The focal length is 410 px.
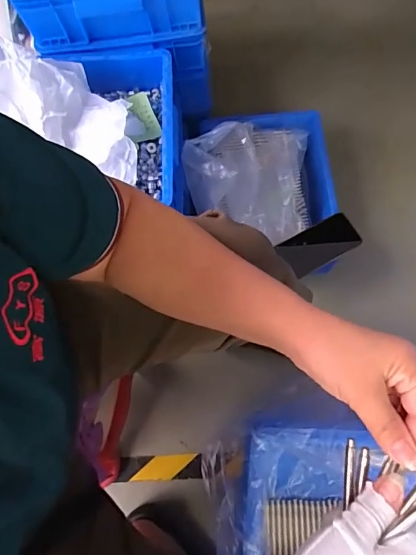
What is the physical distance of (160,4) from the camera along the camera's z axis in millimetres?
625

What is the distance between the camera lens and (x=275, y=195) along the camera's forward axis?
0.784 metres

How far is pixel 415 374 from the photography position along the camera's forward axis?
0.948 feet

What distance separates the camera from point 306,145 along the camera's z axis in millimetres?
846

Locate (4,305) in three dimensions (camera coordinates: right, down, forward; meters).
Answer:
(-0.119, 0.014, 0.254)

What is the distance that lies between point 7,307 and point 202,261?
0.469ft

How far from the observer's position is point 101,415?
708 mm

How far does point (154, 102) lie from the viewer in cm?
73.0

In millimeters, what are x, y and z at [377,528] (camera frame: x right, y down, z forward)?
(112, 159, 276)

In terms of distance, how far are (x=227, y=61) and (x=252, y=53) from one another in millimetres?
70

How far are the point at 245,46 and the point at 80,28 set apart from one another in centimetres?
57.2

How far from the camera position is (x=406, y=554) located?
0.265 m

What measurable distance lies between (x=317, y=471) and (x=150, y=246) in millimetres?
425

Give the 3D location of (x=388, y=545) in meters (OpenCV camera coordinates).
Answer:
(0.116, 0.167, 0.270)

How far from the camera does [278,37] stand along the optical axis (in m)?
1.054

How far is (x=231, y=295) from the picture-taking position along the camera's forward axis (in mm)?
330
